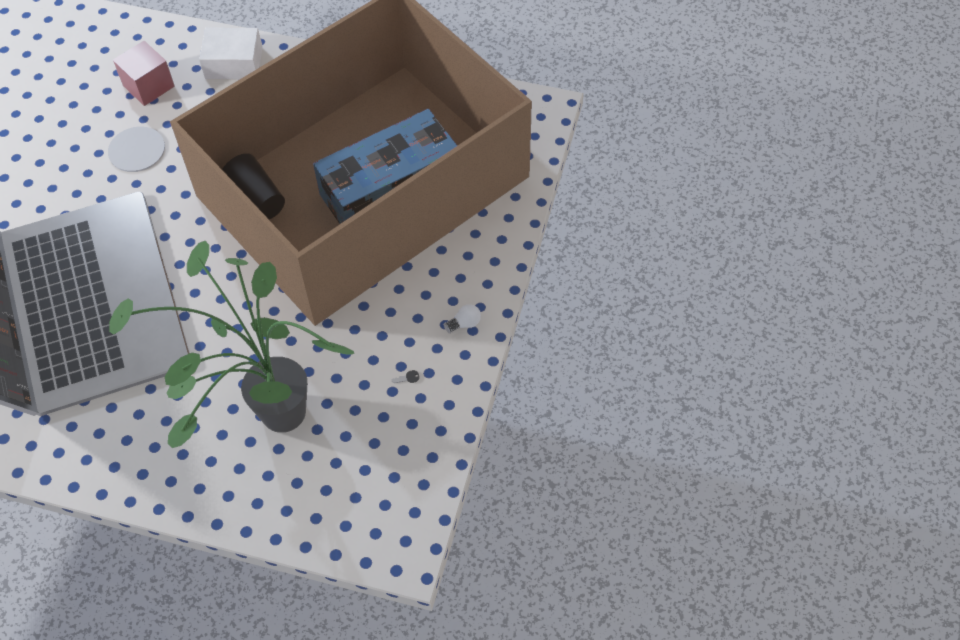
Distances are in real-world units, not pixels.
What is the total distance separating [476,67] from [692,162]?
102.3 cm

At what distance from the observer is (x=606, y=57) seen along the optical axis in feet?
9.272

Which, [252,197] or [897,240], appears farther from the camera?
[897,240]

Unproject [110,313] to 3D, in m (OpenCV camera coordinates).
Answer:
(-0.516, -0.009, 1.711)

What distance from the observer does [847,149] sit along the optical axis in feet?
8.780

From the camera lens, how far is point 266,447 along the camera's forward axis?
1.615 meters

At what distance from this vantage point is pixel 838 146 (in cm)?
268.1

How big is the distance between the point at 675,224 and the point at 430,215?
987mm

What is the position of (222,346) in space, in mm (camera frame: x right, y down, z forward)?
(-356, 37, 1696)

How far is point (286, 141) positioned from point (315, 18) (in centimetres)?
112.1

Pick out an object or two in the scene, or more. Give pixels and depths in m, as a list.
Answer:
- cup (255,184): 1.761 m
- bulb (464,318): 1.682 m

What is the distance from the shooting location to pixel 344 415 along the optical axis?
1638 mm

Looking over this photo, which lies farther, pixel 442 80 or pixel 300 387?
pixel 442 80

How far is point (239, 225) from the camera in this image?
171.7 cm

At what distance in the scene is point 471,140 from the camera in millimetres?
1660

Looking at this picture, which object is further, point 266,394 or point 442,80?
point 442,80

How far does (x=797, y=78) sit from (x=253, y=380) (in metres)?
1.695

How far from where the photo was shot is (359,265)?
168.0 centimetres
